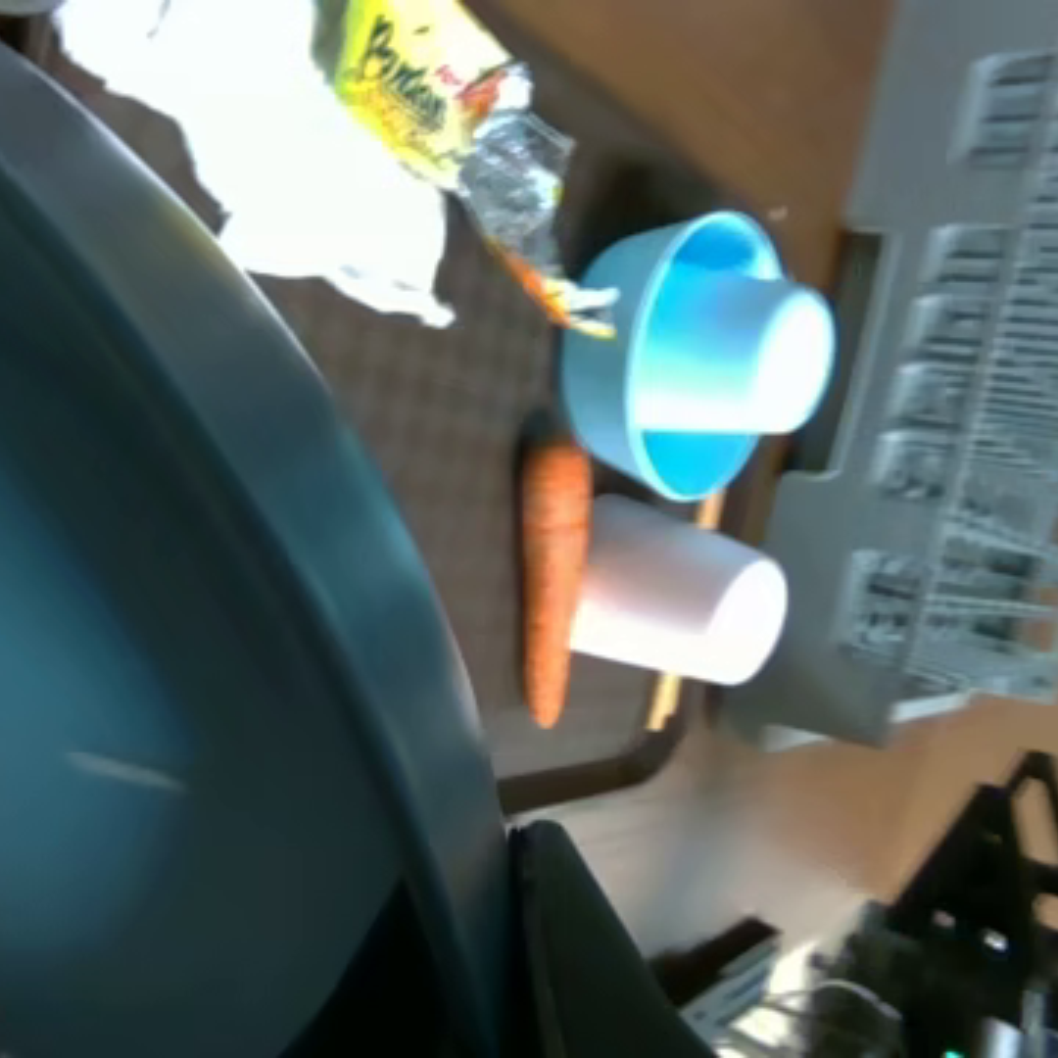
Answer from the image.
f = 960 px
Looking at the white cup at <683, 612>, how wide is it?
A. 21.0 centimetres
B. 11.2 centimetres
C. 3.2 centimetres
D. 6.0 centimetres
D.
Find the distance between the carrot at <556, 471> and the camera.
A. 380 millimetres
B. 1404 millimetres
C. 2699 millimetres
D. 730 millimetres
A.
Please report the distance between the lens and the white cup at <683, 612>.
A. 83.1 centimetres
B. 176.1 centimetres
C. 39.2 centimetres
C.
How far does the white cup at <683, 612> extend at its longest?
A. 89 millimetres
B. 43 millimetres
A.
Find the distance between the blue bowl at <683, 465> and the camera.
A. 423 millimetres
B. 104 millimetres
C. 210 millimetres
A.
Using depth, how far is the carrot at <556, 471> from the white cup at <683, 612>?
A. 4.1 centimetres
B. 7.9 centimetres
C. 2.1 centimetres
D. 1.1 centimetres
B.
